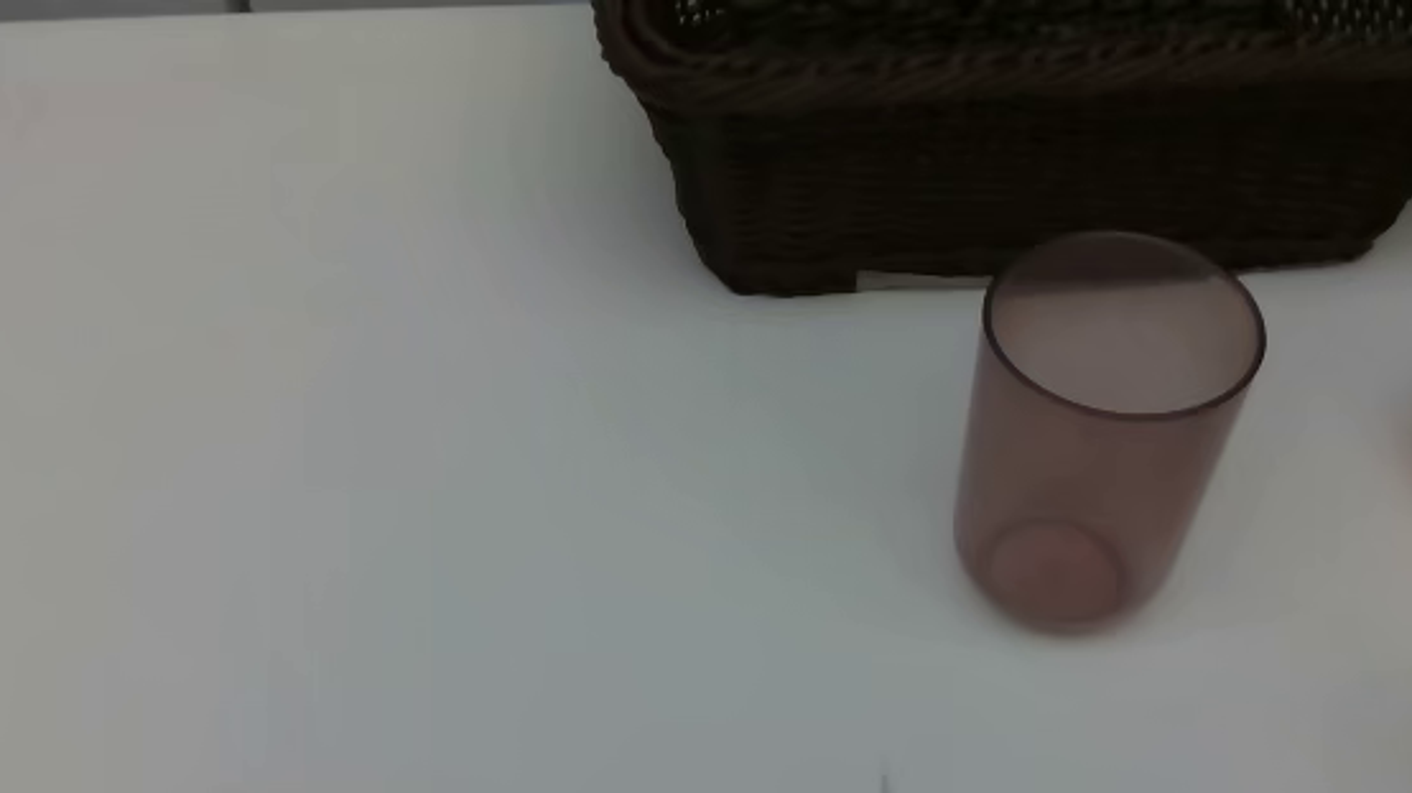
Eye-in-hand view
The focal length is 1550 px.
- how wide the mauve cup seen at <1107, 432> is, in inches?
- 2.5 inches
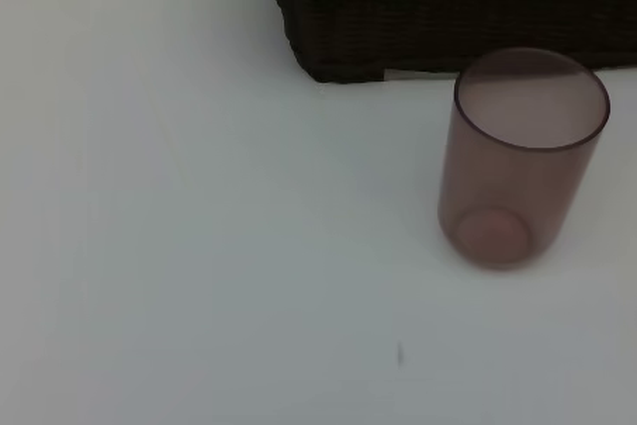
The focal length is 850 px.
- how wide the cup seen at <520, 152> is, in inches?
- 2.6 inches
